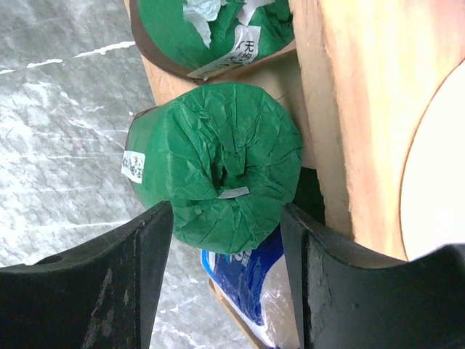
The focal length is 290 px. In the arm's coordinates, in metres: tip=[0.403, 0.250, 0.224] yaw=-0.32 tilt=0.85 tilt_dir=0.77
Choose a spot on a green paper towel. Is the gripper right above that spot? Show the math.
Green paper towel: pixel (218, 171)
Going straight down, the gripper lands at: (215, 196)
Offset right in the picture ≈ 0.004 m
Offset up in the picture ≈ 0.014 m
Picture right, in the arm's axes = (cos(yaw), sin(yaw)) = (cos(-0.32), sin(-0.32)) = (0.949, -0.315)
Picture up, in the arm's axes = (-sin(yaw), cos(yaw)) = (0.315, 0.949)
Move = offset right × picture right + offset up × picture up = 0.004 × (0.949, -0.315) + 0.014 × (0.315, 0.949) = (0.008, 0.012) m
New position = tip + move = (0.403, 0.250) + (0.008, 0.012) = (0.411, 0.262) m
Distance to move = √(0.008² + 0.012²) = 0.014 m
Lined up (within 0.02 m)? 0.014 < 0.02, so yes
